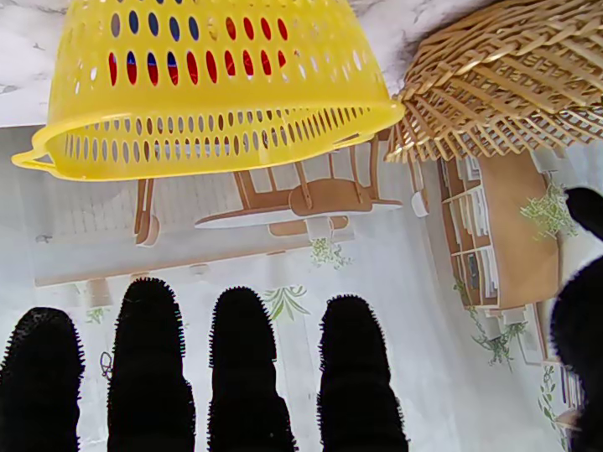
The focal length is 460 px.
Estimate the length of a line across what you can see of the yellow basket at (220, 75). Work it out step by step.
Real span ≈ 13.0 cm
Edge pixels: (55, 67), (378, 67)
Span in pixels = 378 - 55 = 323 px
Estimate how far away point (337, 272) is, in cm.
75.6
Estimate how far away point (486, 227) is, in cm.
98.9
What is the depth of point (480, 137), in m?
0.435
